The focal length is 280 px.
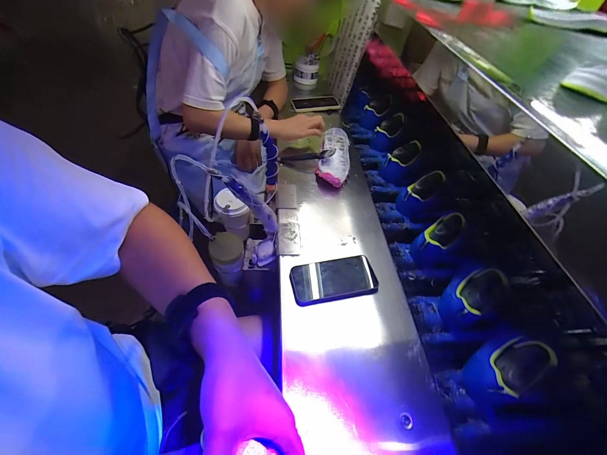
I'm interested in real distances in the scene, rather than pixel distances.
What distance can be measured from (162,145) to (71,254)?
2.310ft

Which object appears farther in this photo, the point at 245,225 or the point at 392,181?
the point at 392,181

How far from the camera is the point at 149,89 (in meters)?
0.851

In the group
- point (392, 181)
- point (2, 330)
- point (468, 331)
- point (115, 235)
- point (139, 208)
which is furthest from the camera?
point (392, 181)

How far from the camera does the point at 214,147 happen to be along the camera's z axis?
0.847m

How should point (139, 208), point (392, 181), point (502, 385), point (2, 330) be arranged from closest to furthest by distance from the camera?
point (2, 330), point (139, 208), point (502, 385), point (392, 181)

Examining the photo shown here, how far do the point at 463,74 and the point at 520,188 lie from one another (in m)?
0.460

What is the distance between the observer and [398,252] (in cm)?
66.8

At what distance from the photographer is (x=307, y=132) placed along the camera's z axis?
0.796 metres

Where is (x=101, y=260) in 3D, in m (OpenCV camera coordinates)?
(-0.221, 0.036, 0.306)

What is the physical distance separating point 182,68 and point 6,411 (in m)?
0.741

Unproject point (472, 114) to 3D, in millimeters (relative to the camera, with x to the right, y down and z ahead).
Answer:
(563, -377, 933)

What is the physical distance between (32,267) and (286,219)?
45.7 cm

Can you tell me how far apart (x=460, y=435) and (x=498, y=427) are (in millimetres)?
69

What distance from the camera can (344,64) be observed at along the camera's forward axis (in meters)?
1.061

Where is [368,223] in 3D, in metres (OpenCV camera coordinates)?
(0.158, -0.009, 0.676)

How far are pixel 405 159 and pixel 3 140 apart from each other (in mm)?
797

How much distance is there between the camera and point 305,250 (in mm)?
597

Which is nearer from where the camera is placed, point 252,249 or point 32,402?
point 32,402

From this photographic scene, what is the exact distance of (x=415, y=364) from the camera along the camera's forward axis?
46.8 cm

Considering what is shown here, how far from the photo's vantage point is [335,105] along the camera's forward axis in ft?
3.446

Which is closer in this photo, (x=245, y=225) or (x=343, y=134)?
(x=245, y=225)

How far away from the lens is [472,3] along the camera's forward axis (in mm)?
991
